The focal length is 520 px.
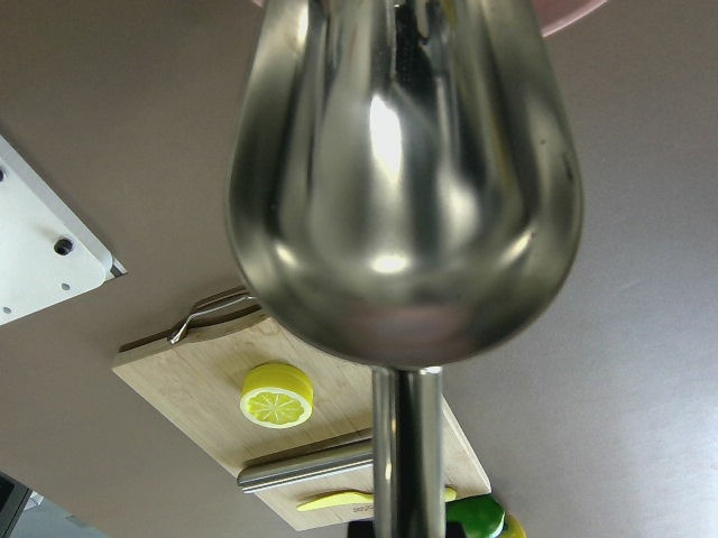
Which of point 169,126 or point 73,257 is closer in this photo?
point 169,126

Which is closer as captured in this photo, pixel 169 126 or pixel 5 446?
pixel 169 126

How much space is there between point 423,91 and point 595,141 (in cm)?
25.9

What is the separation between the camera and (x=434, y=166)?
3.97 inches

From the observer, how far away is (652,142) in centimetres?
31.8

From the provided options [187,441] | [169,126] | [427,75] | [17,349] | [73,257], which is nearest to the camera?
[427,75]

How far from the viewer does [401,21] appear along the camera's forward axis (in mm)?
98

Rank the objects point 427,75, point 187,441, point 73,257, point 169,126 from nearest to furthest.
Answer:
point 427,75 → point 169,126 → point 73,257 → point 187,441

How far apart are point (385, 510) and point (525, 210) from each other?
7.2 centimetres

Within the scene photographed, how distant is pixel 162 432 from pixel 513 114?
506 millimetres

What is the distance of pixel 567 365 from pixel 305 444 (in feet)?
0.83

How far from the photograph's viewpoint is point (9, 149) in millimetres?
321

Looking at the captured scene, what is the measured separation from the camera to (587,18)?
27.4cm

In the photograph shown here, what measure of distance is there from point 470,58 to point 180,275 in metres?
0.33

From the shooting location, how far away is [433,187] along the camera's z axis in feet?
0.33

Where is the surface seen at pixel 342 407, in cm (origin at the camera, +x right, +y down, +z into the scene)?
(-1.6, 12.5, 46.2)

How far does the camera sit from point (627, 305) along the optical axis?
1.326ft

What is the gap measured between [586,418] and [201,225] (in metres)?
0.40

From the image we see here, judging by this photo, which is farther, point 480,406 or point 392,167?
point 480,406

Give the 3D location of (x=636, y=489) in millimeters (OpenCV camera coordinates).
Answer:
(311, 250, 582)

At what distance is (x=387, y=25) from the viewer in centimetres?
9.8

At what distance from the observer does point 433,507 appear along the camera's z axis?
114 millimetres

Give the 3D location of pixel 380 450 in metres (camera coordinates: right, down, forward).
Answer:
(0.005, 0.041, 0.115)
